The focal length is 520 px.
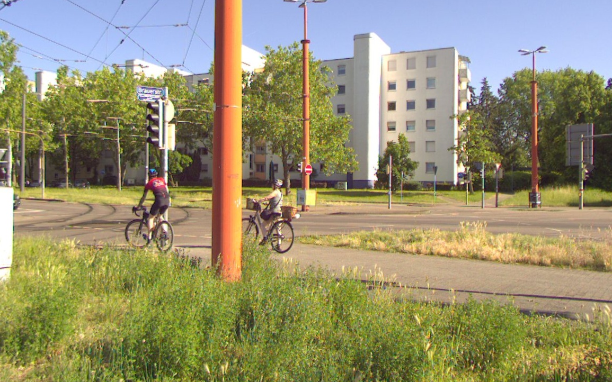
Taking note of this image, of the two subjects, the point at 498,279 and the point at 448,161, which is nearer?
the point at 498,279

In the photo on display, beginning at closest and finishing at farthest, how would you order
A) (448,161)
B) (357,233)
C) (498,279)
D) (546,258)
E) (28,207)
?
(498,279) → (546,258) → (357,233) → (28,207) → (448,161)

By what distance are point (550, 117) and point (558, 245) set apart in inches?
3027

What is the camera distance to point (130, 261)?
301 inches

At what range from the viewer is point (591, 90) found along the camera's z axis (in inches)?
3101

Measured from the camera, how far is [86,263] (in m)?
7.93

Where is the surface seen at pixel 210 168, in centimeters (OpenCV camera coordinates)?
(-141, -32, 755)

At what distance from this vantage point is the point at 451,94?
71.3 m

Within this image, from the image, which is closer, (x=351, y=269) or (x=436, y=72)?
(x=351, y=269)

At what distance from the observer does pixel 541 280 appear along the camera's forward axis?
856cm

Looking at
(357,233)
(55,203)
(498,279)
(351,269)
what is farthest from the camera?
(55,203)

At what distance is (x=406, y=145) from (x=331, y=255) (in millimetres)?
64600

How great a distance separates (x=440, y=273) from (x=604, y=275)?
2.69 metres

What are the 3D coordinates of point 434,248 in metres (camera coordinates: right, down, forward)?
(2.83, 1.22, 12.00)

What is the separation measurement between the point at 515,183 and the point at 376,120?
19461 millimetres

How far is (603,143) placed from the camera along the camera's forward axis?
62.4 metres

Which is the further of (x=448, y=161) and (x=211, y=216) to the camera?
(x=448, y=161)

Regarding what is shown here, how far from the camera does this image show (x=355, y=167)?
72.0m

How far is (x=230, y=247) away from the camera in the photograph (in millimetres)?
7542

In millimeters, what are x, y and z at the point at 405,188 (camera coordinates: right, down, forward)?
(11526, -384, 62645)

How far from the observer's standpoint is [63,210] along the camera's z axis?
26343 mm

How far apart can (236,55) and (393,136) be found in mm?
68123

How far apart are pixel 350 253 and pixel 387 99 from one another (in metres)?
69.2
